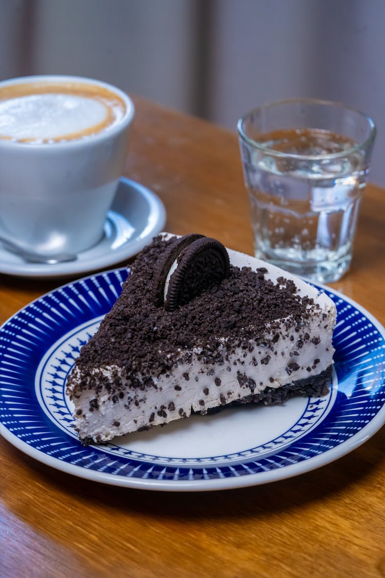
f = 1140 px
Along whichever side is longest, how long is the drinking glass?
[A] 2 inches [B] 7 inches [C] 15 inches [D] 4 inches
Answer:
D
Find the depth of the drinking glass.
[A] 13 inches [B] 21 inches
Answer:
B
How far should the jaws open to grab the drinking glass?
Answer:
2 inches
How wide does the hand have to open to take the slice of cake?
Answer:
3 inches
